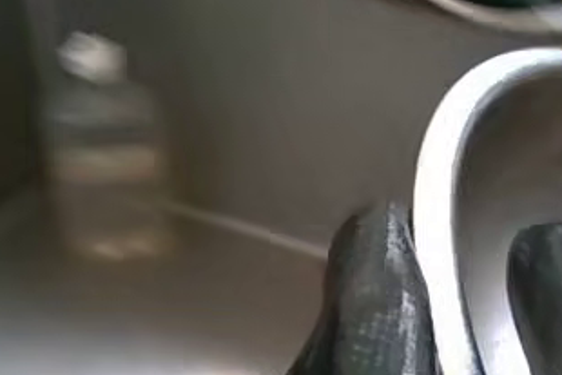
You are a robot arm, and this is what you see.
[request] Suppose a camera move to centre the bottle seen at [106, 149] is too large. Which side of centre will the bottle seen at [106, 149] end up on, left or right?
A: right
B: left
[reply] A: right
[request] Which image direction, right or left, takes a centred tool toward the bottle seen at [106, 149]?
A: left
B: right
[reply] A: left
